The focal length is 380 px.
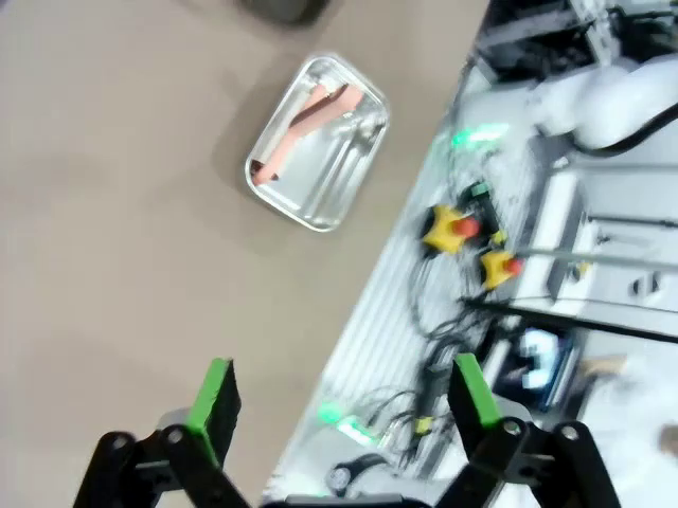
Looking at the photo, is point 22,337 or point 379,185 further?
point 379,185

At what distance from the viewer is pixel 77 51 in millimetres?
295

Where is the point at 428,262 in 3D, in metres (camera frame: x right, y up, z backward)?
(0.195, -0.006, -0.814)

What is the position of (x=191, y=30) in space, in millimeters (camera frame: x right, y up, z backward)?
(-167, 262, -361)

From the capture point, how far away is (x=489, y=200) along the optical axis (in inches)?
32.64

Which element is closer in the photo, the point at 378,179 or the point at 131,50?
the point at 131,50

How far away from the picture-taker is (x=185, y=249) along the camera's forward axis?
0.40 meters

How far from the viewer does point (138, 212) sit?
0.36m

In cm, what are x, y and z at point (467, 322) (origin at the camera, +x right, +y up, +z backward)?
(31.9, -15.2, -90.2)

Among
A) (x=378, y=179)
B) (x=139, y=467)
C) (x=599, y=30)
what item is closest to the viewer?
(x=139, y=467)

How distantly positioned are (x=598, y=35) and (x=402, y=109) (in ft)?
5.20

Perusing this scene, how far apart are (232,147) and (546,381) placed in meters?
0.99

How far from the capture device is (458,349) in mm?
896

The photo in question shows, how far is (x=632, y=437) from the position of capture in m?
1.01

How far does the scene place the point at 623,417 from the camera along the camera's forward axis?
1067mm

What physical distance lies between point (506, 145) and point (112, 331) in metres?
0.85

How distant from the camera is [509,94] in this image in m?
0.73

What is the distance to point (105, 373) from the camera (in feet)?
1.15

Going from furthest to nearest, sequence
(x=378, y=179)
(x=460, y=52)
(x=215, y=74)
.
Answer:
(x=460, y=52) → (x=378, y=179) → (x=215, y=74)

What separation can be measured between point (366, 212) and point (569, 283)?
41.07 inches

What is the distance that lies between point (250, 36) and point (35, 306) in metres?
0.39

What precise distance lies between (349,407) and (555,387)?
23.85 inches
